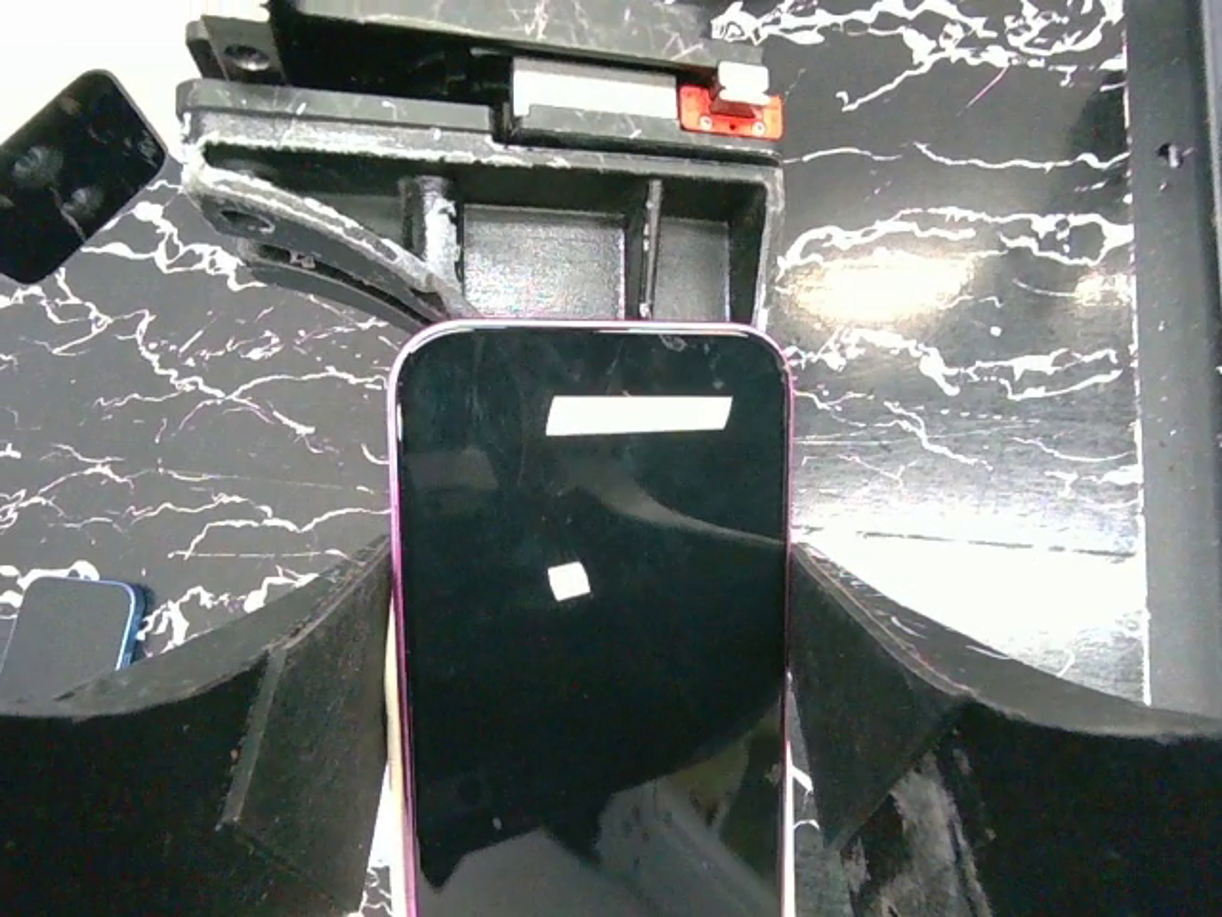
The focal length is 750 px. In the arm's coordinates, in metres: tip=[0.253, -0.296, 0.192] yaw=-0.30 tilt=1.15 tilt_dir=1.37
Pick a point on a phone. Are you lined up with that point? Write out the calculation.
Phone: pixel (592, 469)
Spot straight below the gripper: (604, 562)
Offset right in the image ≈ 0.005 m
Offset up in the image ≈ 0.012 m
Image right, in the arm's axes = (cos(yaw), sin(yaw)) = (cos(-0.30), sin(-0.30)) = (0.955, -0.296)
Image up, in the arm's axes = (-sin(yaw), cos(yaw)) = (0.296, 0.955)
Move = offset right · image right + offset up · image up = 0.005 · (0.955, -0.296) + 0.012 · (0.296, 0.955) = (0.008, 0.010) m
Target = tip + move = (0.253, -0.296) + (0.008, 0.010) = (0.261, -0.286) m
Distance to move = √(0.008² + 0.010²) = 0.013 m
Lined up (within 0.02 m)? 0.013 < 0.02, so yes
